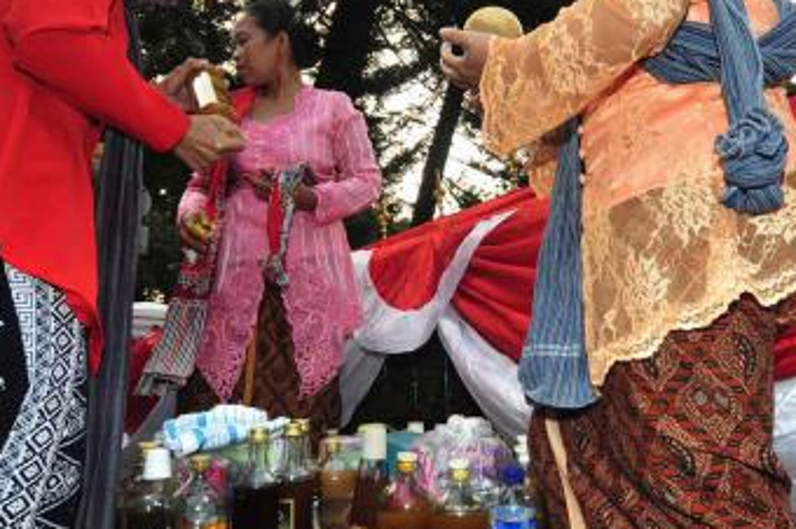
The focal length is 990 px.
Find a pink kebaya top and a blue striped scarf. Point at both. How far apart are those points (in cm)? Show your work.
Pink kebaya top: at (307, 239), depth: about 243.8 cm
Blue striped scarf: at (673, 66), depth: about 128.2 cm
Gap across the image: about 72.0 cm
Depth gap = 243.8 - 128.2 = 115.6 cm
Distance = sqrt(gap across the image^2 + depth gap^2) = sqrt(72.0^2 + 115.6^2) = 136.2 cm
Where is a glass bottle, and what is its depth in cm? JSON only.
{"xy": [256, 499], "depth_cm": 168.9}
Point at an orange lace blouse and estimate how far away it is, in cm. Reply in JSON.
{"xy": [654, 136], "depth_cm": 126.8}
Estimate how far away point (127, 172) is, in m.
1.65
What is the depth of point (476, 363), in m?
2.62
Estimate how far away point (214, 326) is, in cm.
240.6
